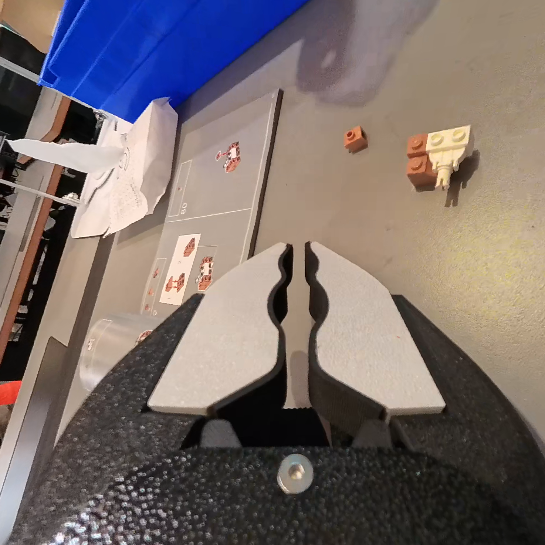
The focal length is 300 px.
Prompt: Distance of point (x=186, y=226) from the lens, in cm? A rough figure will do. Write numbers in words.
Response: twenty-six centimetres

Prompt: What's the distance to point (x=168, y=59) from the camera position, in cm? A rough figure will do. Write numbers in words.
Response: twenty-eight centimetres

Prompt: From the viewpoint of this shot, is point (x=181, y=401) under 9.4 centimetres away?
Response: yes

Prompt: Please identify which of point (x=303, y=244) and point (x=536, y=85) is nearest the camera.
Response: point (x=536, y=85)

